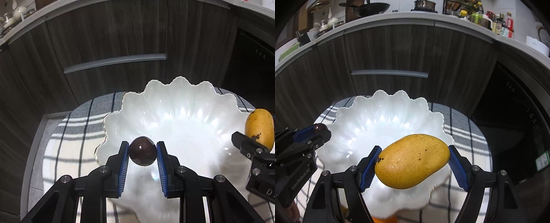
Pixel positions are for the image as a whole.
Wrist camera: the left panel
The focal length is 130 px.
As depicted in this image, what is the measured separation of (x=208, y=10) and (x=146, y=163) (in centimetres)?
74.1

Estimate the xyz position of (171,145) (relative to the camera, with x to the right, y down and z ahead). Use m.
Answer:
(0.065, 0.066, 0.240)

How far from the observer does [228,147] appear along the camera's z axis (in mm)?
207

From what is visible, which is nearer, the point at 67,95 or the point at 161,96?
the point at 161,96

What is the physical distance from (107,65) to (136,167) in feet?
1.965

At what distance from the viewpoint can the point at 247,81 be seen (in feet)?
1.576

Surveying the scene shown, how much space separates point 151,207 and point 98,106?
0.882 feet

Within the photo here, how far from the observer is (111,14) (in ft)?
1.538

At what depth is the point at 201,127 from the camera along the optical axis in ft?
0.832

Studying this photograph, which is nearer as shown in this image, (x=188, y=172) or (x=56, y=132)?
(x=188, y=172)

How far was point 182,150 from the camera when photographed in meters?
0.230

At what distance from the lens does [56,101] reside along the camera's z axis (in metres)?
0.825

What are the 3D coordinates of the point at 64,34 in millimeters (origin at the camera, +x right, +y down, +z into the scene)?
(-381, -393, 504)

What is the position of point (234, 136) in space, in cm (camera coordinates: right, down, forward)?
(10.9, 2.9, 11.4)

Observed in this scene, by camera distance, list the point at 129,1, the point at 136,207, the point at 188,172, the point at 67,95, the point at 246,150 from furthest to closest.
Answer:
the point at 67,95, the point at 129,1, the point at 136,207, the point at 246,150, the point at 188,172

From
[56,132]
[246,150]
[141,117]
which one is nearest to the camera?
[246,150]

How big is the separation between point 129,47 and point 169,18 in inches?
10.03

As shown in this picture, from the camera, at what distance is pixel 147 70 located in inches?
28.11

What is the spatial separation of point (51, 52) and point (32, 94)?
41.8 centimetres

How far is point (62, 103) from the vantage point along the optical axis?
84.4 cm

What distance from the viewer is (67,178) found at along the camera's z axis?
6.2cm

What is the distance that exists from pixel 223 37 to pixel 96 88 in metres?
0.840

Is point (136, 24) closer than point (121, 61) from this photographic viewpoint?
Yes
